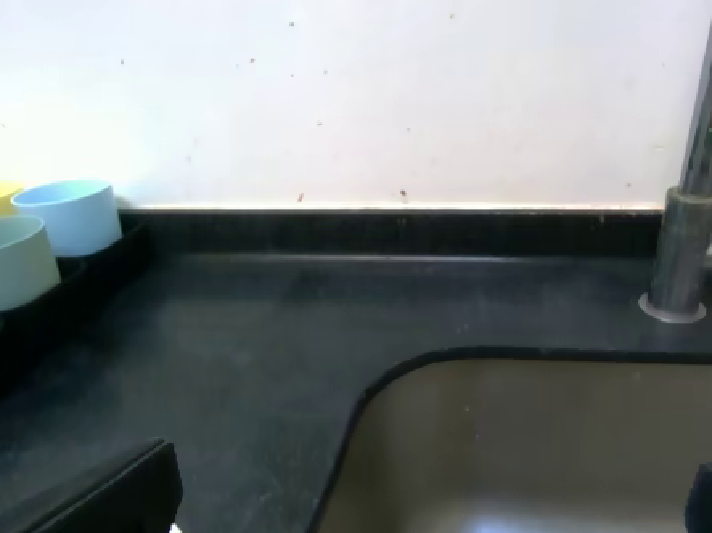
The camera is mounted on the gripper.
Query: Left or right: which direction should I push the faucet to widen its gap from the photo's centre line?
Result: Right
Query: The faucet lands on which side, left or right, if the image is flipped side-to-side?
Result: Left
